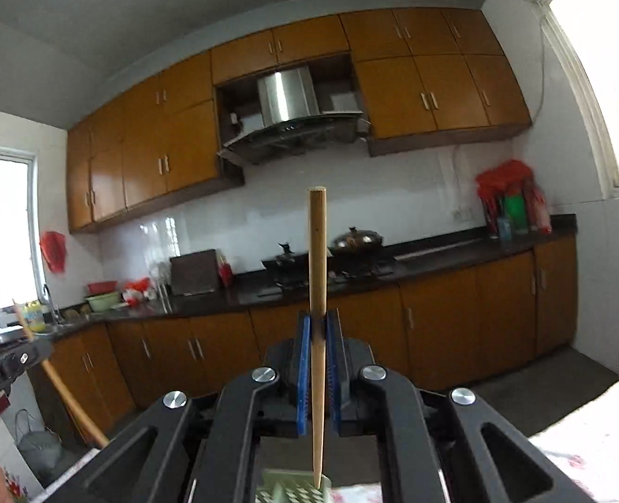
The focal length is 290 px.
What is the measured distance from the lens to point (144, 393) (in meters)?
1.586

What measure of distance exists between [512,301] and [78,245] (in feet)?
10.617

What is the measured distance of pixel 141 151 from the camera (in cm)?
167.7

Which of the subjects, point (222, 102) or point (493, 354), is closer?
point (493, 354)

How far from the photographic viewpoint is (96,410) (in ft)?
4.129

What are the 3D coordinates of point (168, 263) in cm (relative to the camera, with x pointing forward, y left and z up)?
(203.1, 108.6, -9.7)

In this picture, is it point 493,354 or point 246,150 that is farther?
point 246,150

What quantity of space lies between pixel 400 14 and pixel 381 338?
2033 millimetres

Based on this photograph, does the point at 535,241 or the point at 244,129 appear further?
the point at 244,129

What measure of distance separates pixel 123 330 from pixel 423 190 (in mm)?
2213

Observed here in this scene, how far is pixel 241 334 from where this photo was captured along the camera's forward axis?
143.4 centimetres

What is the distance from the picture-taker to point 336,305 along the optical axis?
4.467 feet

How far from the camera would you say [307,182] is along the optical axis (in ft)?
6.282

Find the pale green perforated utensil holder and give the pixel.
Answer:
[296, 497]

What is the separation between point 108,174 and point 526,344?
3.007 metres

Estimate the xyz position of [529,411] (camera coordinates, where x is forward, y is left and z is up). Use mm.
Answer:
(924, -1056, -788)

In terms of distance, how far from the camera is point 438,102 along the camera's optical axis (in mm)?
1403

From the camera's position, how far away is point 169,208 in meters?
2.086
